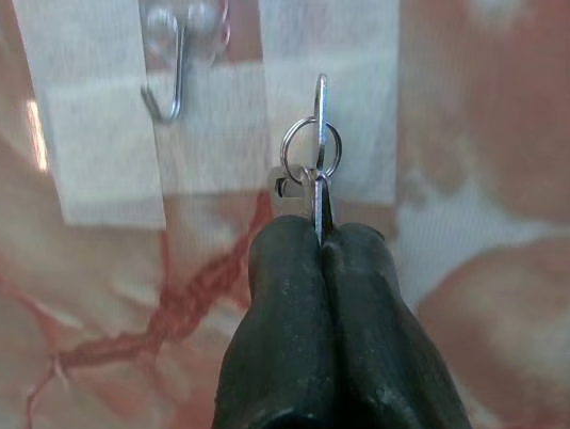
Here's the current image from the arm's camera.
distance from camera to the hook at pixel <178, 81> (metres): 0.111
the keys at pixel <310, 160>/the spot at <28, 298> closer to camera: keys at pixel <310, 160>
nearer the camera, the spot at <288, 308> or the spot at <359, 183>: spot at <288, 308>
